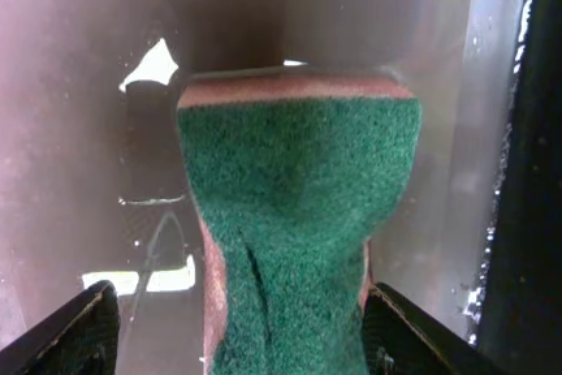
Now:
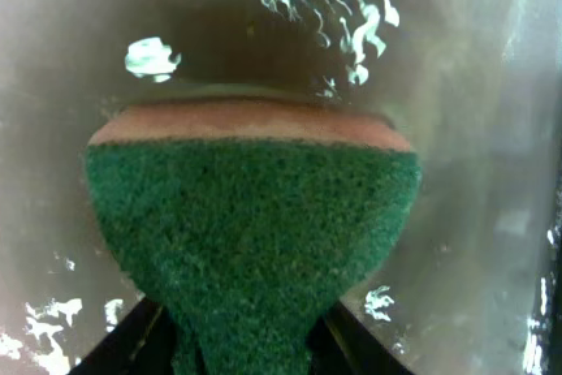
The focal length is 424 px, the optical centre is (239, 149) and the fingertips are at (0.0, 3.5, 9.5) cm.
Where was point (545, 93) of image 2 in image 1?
[496, 81]
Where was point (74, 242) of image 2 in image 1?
[117, 181]
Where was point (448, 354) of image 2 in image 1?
[409, 287]
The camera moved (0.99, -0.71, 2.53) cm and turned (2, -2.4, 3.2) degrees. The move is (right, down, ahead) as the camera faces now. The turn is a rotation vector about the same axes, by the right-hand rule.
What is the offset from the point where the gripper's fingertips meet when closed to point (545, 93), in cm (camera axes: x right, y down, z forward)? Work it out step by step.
In image 1: (496, 81)
Lens distortion: small
With the camera's turn undone = (496, 81) rotated by (-2, 2.4, -3.2) degrees = (515, 79)
Shift in x = 515 - 545 = -30 px
Pixels from centre = 515 - 239 = 276 px
Depth = (focal length × move right - pixels from centre × move ahead) / shift = (424 × 0.99 - 276 × 2.53) / (-30) = (419.76 - 698.28) / (-30) = -278.52 / (-30) = 9.3 cm
Right of the camera = (x - centre x) × depth / focal length = (545 - 239) × 9.3 / 424 = 6.7 cm
Down from the camera = (y - centre y) × depth / focal length = (93 - 149) × 9.3 / 424 = -1.2 cm
From the fingertips = (right, down, depth) - fingertips = (6.7, -1.2, 9.3) - (0.0, 3.5, 9.5) = (6.7, -4.7, -0.2) cm
Between the fingers? no
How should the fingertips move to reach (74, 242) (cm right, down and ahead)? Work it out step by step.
In image 1: (117, 181)
Lens distortion: small
With the camera's turn undone = (117, 181) rotated by (-2, 2.4, -3.2) degrees = (138, 202)
Shift in x = 138 - 74 = 64 px
Pixels from centre = 138 - 239 = -101 px
Depth = (focal length × move right - pixels from centre × move ahead) / shift = (424 × 0.99 - (-101) × 2.53) / 64 = (419.76 - (-255.53)) / 64 = 675.29 / 64 = 10.6 cm
Right of the camera = (x - centre x) × depth / focal length = (74 - 239) × 10.6 / 424 = -4.1 cm
Down from the camera = (y - centre y) × depth / focal length = (242 - 149) × 10.6 / 424 = 2.3 cm
From the fingertips = (right, down, depth) - fingertips = (-4.1, 2.3, 10.6) - (0.0, 3.5, 9.5) = (-4.1, -1.2, 1.1) cm
Between the fingers? maybe
